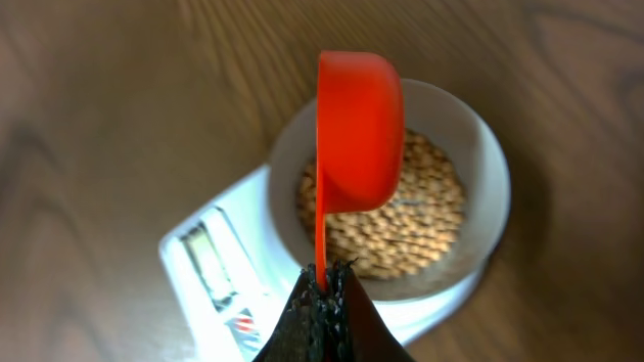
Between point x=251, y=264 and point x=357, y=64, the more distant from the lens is point x=251, y=264.
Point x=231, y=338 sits 0.222 m from the camera.
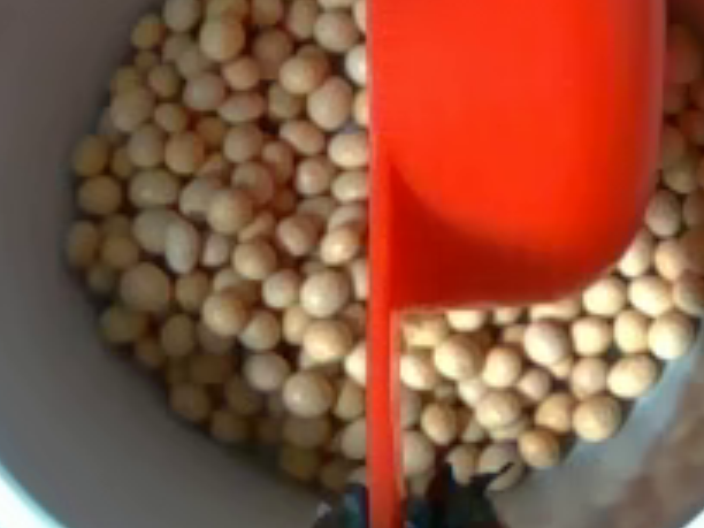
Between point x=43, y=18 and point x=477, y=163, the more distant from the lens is point x=43, y=18.
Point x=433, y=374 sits 0.159 m from the camera.
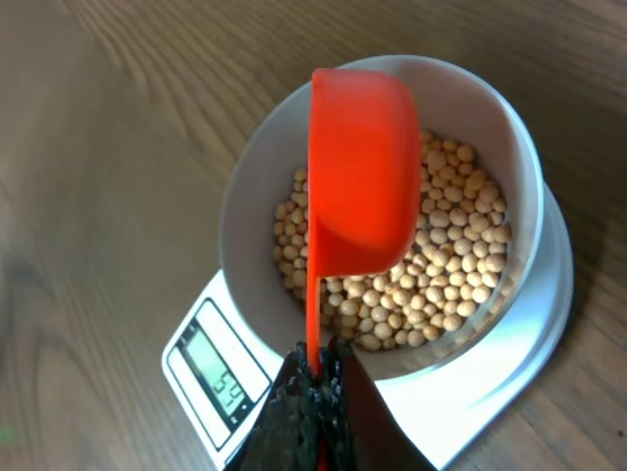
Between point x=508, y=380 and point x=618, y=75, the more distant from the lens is point x=618, y=75.
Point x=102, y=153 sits 0.379 m from the camera.
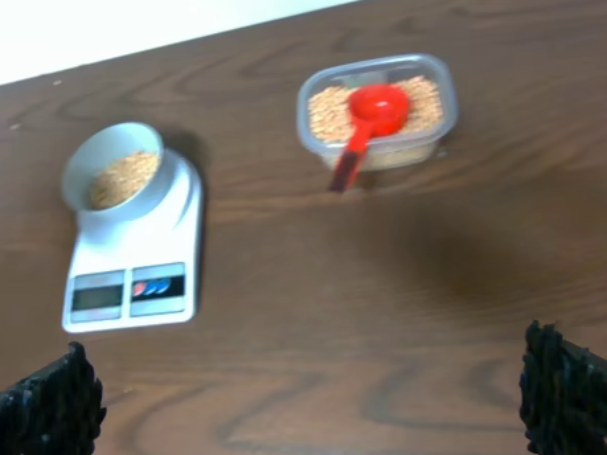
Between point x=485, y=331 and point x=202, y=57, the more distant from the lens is point x=202, y=57.
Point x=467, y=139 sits 0.485 m from the camera.
